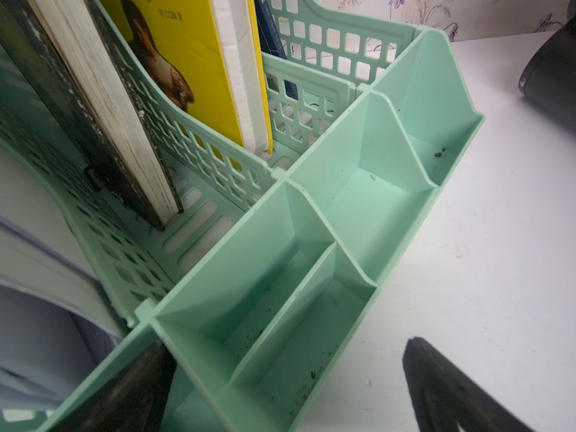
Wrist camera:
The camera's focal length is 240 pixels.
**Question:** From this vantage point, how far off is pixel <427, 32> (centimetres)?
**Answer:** approx. 17.2 cm

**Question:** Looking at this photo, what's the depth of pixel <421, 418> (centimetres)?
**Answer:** approx. 8.5 cm

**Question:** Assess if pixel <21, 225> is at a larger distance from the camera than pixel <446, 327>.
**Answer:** no

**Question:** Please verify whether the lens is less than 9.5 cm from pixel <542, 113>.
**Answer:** no

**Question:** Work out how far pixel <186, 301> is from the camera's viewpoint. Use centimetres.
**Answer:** approx. 10.4 cm

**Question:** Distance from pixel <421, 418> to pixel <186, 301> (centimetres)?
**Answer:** approx. 9.7 cm

